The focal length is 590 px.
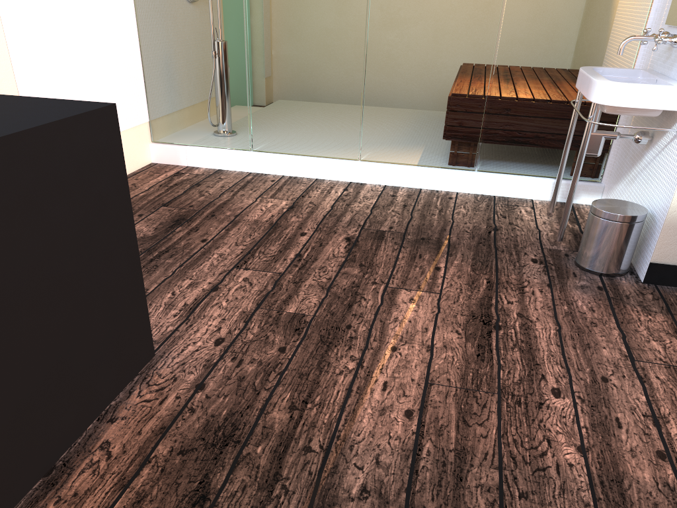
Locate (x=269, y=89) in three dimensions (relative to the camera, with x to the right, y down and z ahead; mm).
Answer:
(-406, -1102, 3440)

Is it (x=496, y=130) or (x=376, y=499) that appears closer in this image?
(x=376, y=499)

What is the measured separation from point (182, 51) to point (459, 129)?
1.68 metres

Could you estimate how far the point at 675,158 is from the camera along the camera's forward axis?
227 cm

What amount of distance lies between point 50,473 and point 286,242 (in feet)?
4.92

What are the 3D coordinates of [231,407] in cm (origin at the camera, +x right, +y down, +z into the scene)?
(-30, 36, 163)

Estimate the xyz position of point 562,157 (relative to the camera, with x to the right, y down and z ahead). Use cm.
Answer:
(112, -59, 291)

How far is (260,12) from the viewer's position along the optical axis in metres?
3.26

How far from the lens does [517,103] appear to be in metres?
3.17

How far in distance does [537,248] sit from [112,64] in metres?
2.48

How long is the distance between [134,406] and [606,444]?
1277mm

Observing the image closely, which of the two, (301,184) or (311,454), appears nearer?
(311,454)

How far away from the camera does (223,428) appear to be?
155 centimetres

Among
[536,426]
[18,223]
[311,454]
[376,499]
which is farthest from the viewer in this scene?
[536,426]

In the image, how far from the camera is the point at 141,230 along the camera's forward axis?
2.75 meters

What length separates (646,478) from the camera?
145 centimetres

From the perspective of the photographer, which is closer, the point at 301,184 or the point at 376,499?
the point at 376,499

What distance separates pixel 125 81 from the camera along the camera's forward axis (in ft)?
11.2

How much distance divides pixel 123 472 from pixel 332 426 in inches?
21.0

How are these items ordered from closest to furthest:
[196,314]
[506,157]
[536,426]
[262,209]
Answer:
[536,426], [196,314], [262,209], [506,157]

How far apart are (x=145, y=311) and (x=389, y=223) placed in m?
1.51

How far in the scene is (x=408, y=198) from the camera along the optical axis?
332cm

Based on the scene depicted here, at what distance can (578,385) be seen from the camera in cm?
177
